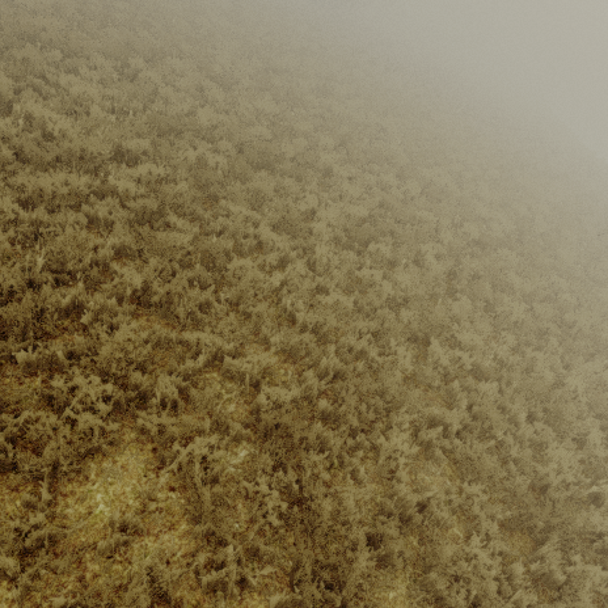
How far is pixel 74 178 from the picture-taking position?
6.63 m

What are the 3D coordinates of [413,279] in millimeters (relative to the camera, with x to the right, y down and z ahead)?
(2247, -510, 8299)

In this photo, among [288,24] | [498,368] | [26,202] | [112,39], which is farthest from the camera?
[288,24]

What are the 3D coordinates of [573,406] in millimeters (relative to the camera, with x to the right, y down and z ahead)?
(4300, 1628, 6358)

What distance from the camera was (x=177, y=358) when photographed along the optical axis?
5.57 meters

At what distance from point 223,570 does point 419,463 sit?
2.86 m

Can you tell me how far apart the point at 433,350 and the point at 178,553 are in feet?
14.6

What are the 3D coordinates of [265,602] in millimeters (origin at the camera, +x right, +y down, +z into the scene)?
(-322, 2689, 4030)

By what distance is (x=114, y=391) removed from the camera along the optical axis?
4.80 m

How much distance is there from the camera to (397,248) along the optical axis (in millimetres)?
8829

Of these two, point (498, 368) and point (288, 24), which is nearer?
point (498, 368)

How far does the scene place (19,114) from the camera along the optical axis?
26.1 feet

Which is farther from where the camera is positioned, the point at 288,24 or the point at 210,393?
the point at 288,24

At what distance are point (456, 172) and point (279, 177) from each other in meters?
7.55

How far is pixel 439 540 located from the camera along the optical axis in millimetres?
4481

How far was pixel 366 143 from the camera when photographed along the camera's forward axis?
14.0m

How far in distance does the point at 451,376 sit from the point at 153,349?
450cm

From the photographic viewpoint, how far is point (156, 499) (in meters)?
4.36

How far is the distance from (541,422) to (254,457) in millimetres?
4669

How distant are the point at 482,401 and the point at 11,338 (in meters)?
5.89

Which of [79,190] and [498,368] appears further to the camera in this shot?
[498,368]

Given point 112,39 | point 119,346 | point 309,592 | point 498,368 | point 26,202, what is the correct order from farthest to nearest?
point 112,39
point 498,368
point 26,202
point 119,346
point 309,592

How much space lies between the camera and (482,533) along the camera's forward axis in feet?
15.8
